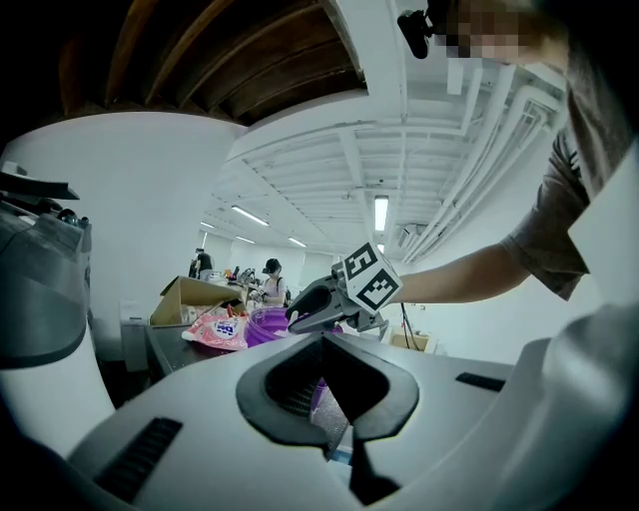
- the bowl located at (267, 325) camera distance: 29 centimeters.
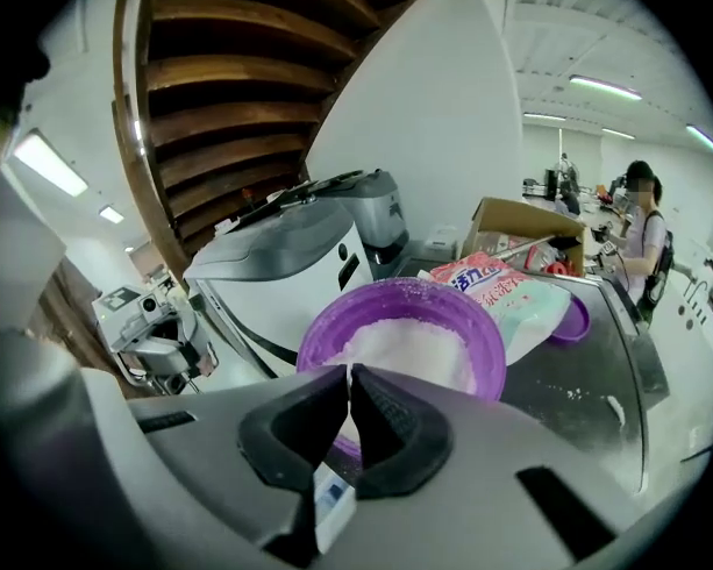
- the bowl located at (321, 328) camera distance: 18 centimeters.
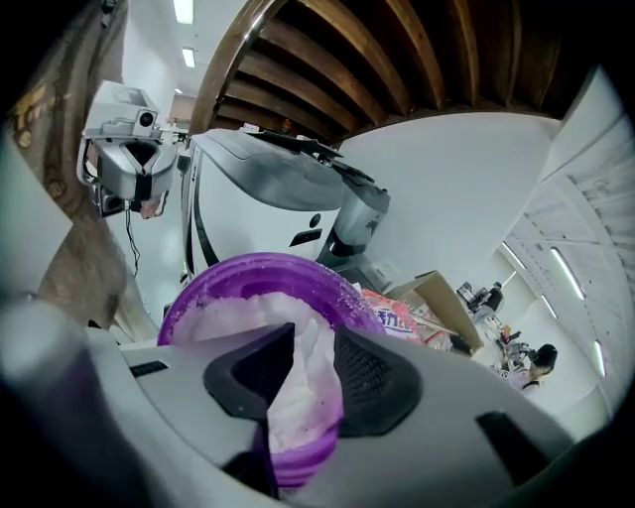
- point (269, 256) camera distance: 14 centimeters.
